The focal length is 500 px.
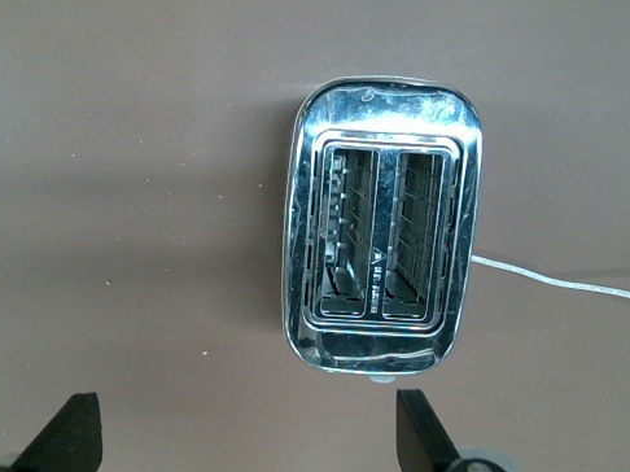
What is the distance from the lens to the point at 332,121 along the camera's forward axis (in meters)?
0.388

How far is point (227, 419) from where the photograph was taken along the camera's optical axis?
2.091ft

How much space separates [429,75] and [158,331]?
43.6 cm

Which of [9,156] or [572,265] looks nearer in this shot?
[9,156]

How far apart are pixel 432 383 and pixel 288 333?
28.5 centimetres

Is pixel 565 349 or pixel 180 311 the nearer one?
pixel 180 311

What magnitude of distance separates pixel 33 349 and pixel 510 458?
0.621m

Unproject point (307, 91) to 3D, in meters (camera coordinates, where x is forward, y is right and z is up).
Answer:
(0.555, -0.009, 0.161)

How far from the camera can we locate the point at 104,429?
630 mm

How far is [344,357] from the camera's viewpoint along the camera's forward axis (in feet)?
1.448

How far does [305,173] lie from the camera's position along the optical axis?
39.7 cm

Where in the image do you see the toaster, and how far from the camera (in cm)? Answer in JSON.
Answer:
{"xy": [383, 235], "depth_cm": 43.6}

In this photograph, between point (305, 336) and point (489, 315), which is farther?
point (489, 315)

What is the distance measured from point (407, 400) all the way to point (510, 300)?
1.702 ft

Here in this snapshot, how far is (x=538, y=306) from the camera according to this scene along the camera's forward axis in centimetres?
62.8

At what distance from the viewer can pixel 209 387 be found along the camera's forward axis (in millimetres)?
626

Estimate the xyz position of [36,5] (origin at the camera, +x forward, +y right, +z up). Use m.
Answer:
(0.514, -0.303, 0.251)

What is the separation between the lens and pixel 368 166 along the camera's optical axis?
421 mm
